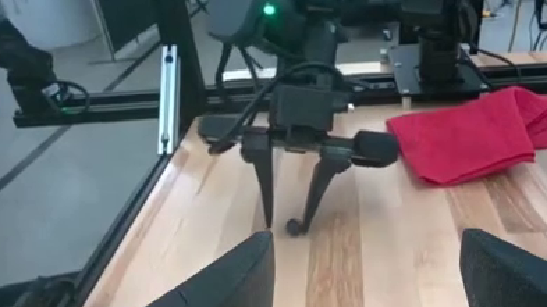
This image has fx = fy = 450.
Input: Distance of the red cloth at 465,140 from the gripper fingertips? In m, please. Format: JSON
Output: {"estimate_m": 0.429}
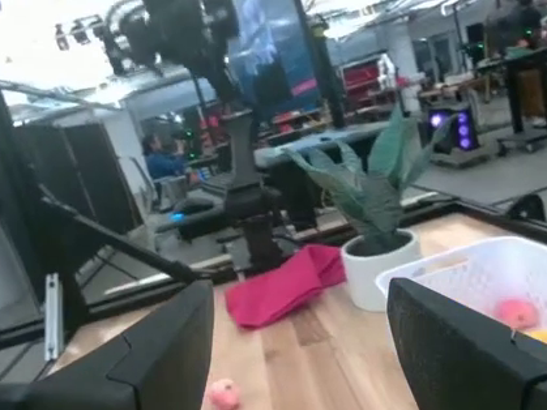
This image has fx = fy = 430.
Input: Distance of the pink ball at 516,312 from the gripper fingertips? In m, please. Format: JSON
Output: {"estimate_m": 0.391}
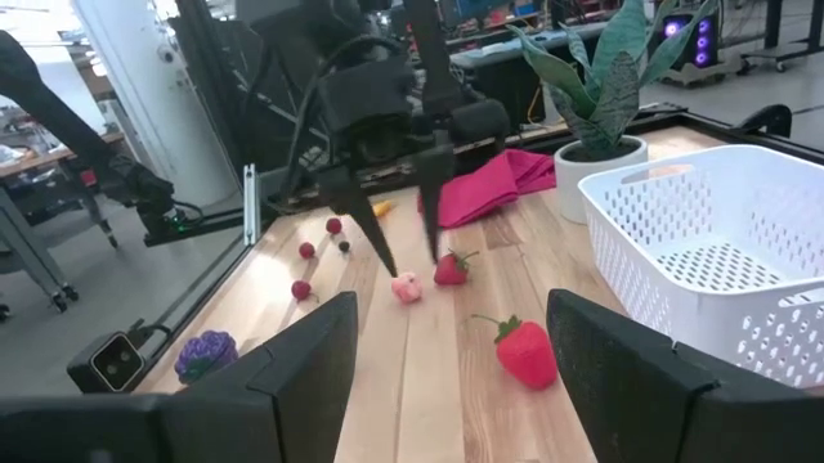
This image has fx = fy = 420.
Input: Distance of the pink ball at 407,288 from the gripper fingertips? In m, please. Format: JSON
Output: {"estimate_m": 0.308}
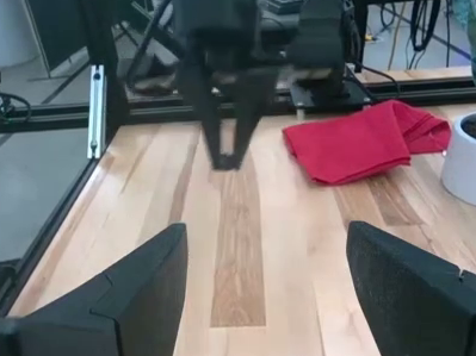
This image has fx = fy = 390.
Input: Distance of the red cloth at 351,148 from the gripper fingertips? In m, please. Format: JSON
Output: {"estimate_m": 0.426}
